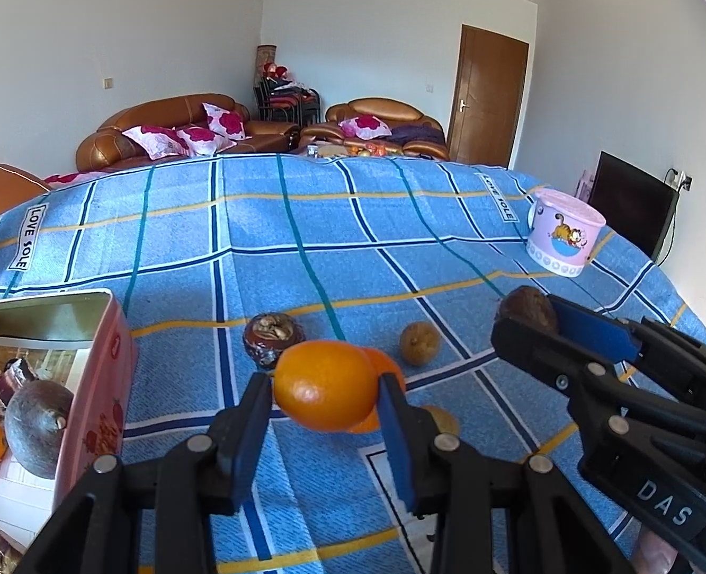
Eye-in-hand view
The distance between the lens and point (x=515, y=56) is 301.2 centimetres.
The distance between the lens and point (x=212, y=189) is 31.5 centimetres.
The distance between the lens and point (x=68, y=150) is 148.8 centimetres.
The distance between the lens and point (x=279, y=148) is 286.6 centimetres.
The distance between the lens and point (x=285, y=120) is 342.3 centimetres.
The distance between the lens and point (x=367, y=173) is 39.4 centimetres.
